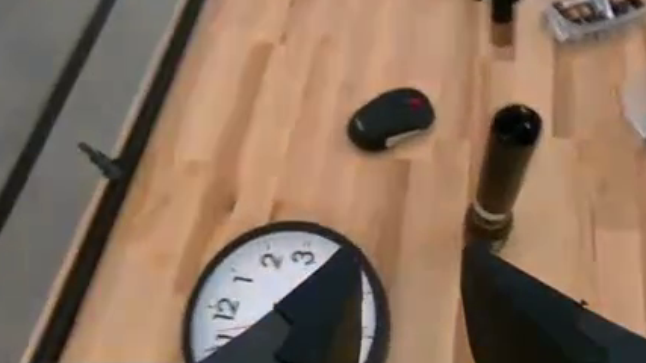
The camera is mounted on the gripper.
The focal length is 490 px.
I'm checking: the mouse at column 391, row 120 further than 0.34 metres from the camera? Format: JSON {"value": true}
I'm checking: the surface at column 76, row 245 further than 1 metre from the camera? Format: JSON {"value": false}
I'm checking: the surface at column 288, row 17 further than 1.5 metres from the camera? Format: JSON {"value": false}
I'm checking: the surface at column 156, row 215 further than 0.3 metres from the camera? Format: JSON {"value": true}
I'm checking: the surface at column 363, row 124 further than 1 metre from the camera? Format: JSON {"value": false}
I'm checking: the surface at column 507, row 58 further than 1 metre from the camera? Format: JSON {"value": false}
